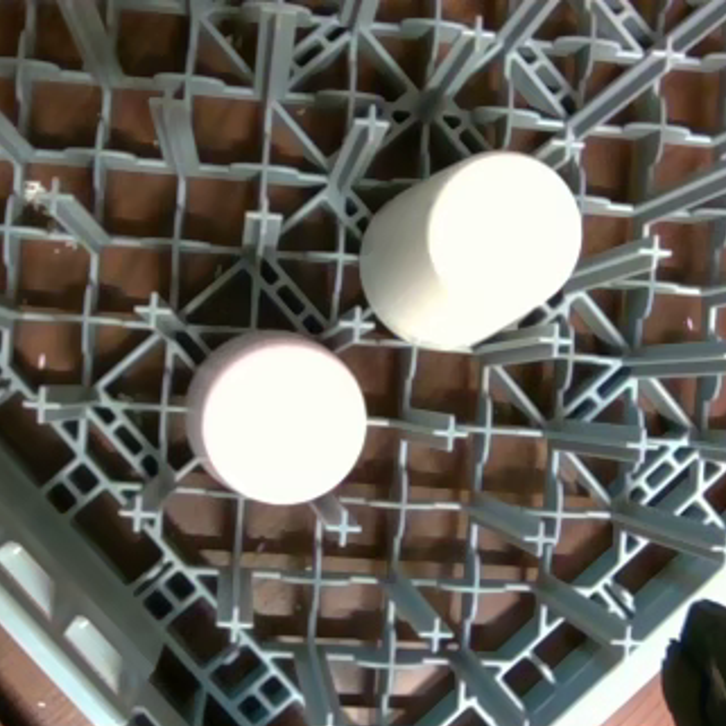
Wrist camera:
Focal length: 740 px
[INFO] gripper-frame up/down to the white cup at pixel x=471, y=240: 1.6 cm up
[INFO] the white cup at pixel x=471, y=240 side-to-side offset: 6.0 cm right
